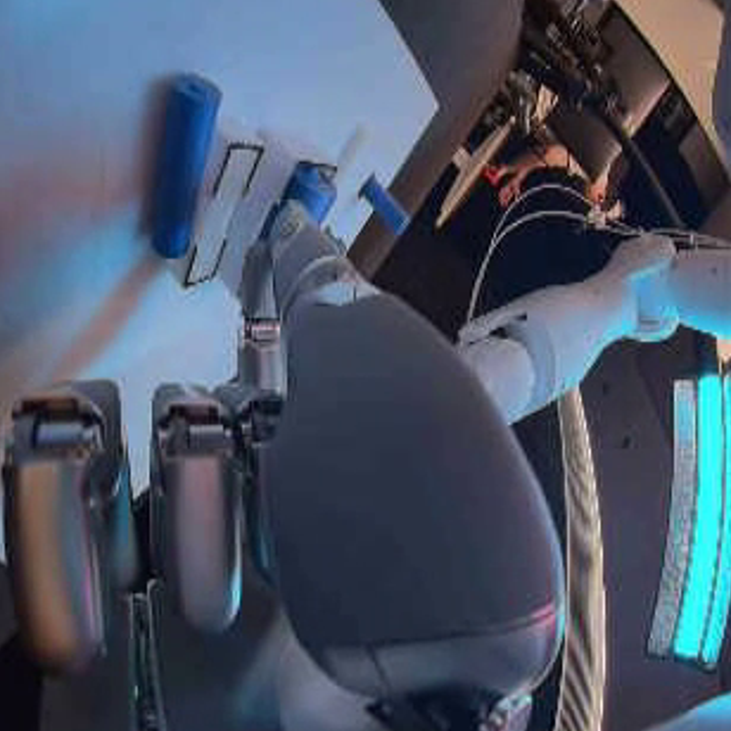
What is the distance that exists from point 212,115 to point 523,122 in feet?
5.037

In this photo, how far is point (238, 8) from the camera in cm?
6.7

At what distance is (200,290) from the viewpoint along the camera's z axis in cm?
15.3

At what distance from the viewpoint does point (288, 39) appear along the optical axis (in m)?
0.091

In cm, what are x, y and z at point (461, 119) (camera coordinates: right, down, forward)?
(15.6, -29.4, 42.6)

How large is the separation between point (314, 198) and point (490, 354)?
29.0 cm

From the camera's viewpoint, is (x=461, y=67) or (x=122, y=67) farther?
(x=461, y=67)

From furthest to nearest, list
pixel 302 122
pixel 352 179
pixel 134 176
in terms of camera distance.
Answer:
1. pixel 352 179
2. pixel 302 122
3. pixel 134 176

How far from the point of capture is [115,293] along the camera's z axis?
0.320 feet

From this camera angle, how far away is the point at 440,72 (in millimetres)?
233

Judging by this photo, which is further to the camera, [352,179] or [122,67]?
[352,179]

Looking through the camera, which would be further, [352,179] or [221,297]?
[352,179]

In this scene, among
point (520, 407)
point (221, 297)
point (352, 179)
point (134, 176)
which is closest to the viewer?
point (134, 176)

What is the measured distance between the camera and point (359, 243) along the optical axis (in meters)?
0.405

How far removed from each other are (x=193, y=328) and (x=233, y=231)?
0.233ft

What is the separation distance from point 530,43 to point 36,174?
2.190 ft

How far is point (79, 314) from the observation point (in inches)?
3.37

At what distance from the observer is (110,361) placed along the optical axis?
0.117 meters

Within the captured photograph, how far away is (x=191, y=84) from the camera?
6.8cm

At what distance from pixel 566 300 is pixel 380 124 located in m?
0.302

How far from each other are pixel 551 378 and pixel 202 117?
0.407 m

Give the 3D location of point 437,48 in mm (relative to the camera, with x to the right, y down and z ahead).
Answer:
(63, -192, 198)

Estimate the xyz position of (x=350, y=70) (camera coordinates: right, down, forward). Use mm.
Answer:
(-3, -118, 134)
